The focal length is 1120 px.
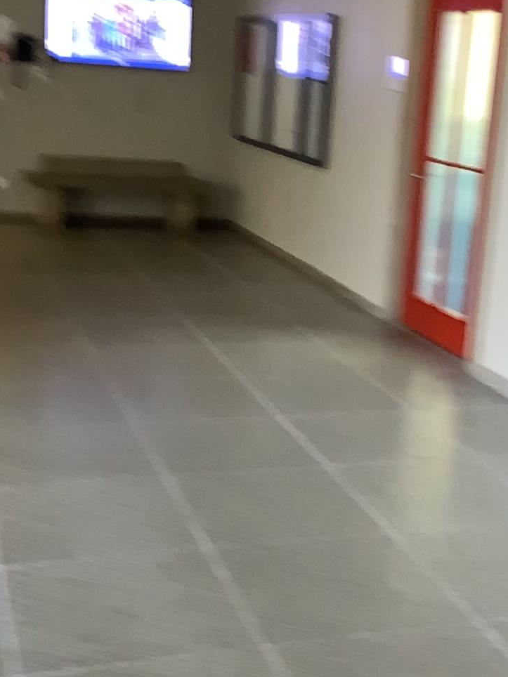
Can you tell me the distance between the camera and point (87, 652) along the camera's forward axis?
309cm

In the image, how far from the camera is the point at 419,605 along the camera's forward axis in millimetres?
3461

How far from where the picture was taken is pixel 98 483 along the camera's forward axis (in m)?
4.26

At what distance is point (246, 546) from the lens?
381cm

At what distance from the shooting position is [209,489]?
14.0 ft
